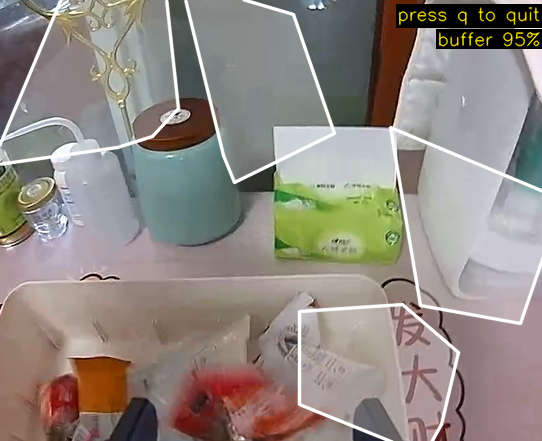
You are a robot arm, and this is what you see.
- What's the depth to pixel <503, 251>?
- around 305 mm
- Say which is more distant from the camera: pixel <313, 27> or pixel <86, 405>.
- pixel <313, 27>
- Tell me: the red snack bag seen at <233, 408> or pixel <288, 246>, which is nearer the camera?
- the red snack bag seen at <233, 408>
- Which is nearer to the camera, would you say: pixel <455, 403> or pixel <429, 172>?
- pixel <455, 403>
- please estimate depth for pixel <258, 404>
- around 258 mm
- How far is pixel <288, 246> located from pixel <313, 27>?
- around 237 mm
